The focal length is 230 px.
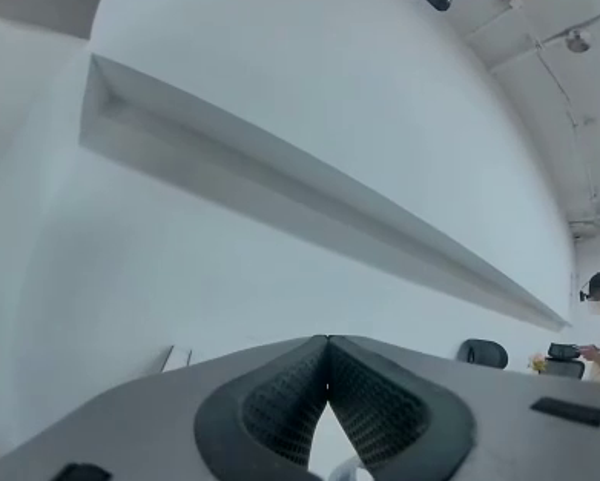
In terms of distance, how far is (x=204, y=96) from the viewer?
39.3 cm

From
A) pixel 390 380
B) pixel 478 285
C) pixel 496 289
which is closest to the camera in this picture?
pixel 390 380

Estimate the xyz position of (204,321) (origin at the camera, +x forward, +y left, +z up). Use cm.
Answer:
(51.9, 22.3, -19.1)

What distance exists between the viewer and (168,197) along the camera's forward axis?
504 mm

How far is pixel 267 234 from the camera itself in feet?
1.95

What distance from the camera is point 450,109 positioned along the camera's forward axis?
0.77 m

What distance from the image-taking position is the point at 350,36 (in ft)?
1.85

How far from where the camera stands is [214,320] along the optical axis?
0.53 metres

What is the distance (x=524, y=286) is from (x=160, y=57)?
1829 mm

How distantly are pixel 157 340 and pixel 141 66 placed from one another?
1.880 ft

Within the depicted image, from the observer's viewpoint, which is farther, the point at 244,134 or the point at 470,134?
the point at 470,134

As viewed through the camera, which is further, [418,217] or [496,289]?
[496,289]

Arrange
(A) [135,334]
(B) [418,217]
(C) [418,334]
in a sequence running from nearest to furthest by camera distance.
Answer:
(A) [135,334], (B) [418,217], (C) [418,334]

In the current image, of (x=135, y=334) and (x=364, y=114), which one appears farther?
(x=364, y=114)

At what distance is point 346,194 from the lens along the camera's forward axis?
615 millimetres

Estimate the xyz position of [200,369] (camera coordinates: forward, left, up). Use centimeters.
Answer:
(8.0, 3.8, -4.9)

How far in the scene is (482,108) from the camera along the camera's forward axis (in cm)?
95.0

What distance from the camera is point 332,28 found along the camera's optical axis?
1.762 ft

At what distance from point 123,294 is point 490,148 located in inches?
61.74

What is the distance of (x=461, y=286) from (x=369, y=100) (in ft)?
3.00

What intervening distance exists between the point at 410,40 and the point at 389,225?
32.21 inches

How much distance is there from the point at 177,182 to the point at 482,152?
48.96 inches

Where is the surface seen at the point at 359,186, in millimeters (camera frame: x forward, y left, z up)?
(548, -147, 133)
